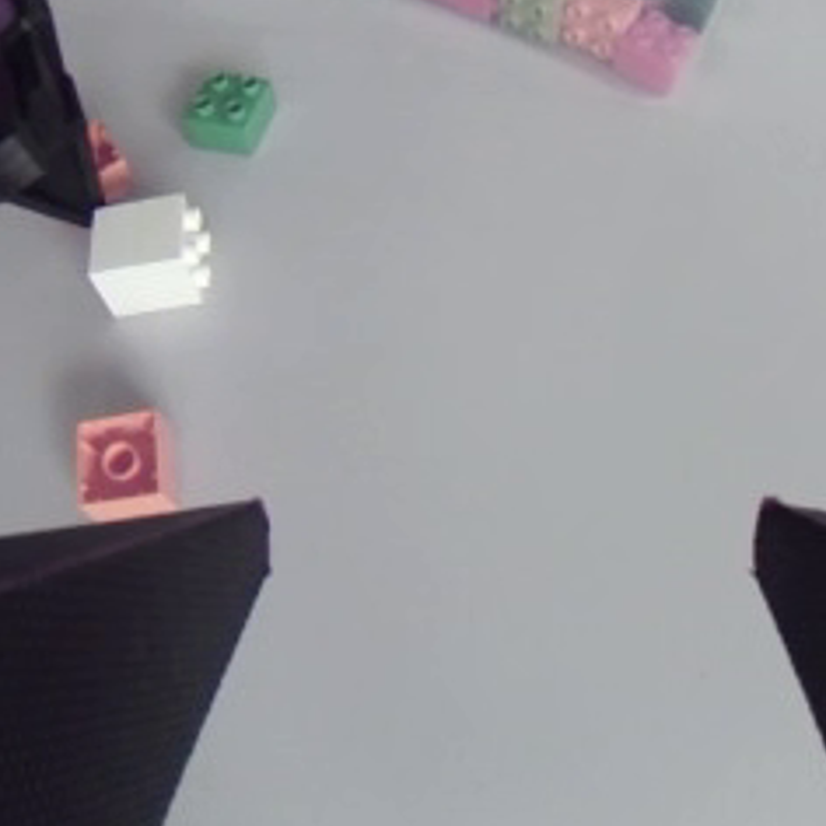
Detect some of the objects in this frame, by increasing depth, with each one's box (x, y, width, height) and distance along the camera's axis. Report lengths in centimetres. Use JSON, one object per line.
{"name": "pink toy brick", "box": [77, 410, 101, 112], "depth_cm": 24.5}
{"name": "white toy brick", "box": [88, 196, 122, 122], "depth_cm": 27.1}
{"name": "pink toy brick", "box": [88, 119, 45, 84], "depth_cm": 30.9}
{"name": "green toy brick", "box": [182, 70, 94, 88], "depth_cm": 31.9}
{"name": "pink toy brick", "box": [612, 7, 84, 87], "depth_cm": 33.8}

